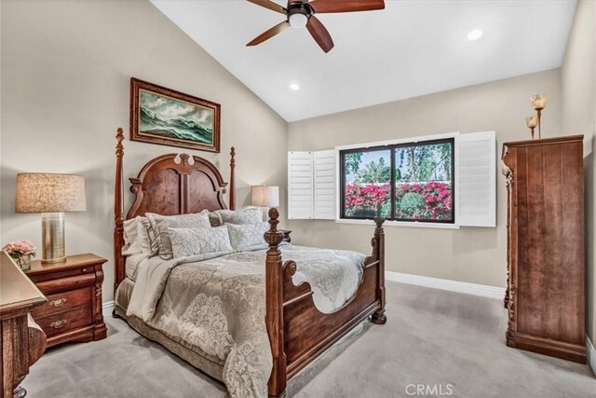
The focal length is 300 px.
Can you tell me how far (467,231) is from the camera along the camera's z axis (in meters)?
3.94

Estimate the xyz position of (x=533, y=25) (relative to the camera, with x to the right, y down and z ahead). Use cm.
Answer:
(237, -174, 300)

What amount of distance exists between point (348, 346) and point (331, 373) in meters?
0.42

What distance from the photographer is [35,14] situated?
9.12ft

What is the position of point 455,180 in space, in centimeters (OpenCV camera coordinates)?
(212, -25, 401)

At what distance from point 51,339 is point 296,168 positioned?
152 inches

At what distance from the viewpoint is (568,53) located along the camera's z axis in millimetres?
3045

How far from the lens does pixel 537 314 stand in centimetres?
243

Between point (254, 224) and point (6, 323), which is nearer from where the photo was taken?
point (6, 323)

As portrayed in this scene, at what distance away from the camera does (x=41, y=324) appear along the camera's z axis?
93.9 inches

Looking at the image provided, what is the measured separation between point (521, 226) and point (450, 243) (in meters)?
1.61

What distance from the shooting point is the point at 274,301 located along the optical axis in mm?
1785

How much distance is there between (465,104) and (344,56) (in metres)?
1.73

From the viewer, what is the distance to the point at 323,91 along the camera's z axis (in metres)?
4.66

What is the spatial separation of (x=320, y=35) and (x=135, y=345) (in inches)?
123

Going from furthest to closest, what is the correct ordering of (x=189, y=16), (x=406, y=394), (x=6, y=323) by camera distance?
(x=189, y=16)
(x=406, y=394)
(x=6, y=323)

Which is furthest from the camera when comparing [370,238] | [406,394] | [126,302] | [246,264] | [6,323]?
[370,238]

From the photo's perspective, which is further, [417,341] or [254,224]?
[254,224]

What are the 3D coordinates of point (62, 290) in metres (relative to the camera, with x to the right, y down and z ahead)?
(-1.97, 0.77, 2.51)

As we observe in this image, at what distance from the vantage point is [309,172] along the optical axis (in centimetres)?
526

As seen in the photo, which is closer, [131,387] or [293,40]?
[131,387]

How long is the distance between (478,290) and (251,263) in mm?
3069

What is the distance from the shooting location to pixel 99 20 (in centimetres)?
318
